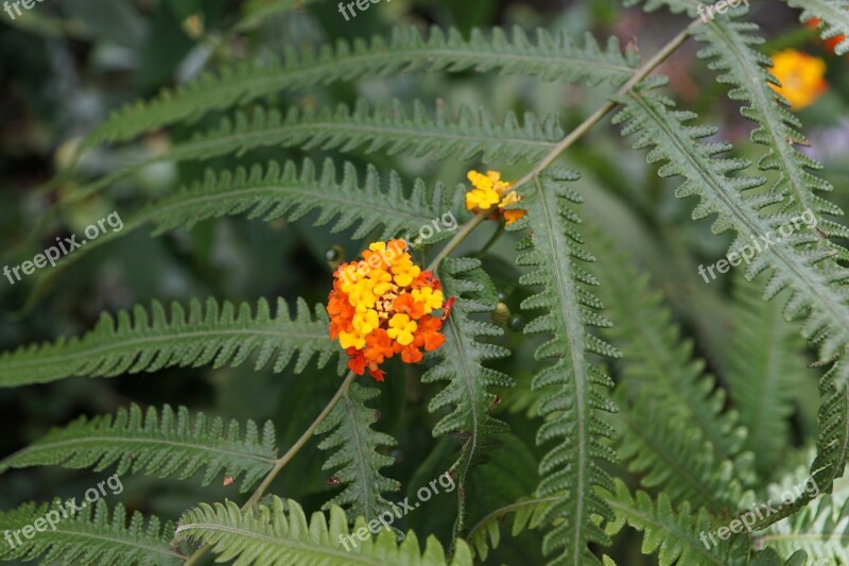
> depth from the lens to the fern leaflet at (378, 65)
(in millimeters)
304
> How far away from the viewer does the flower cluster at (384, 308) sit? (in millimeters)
243
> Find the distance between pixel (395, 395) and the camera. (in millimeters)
265
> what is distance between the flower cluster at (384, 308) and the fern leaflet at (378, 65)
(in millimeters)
89
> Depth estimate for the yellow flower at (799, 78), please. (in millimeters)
435
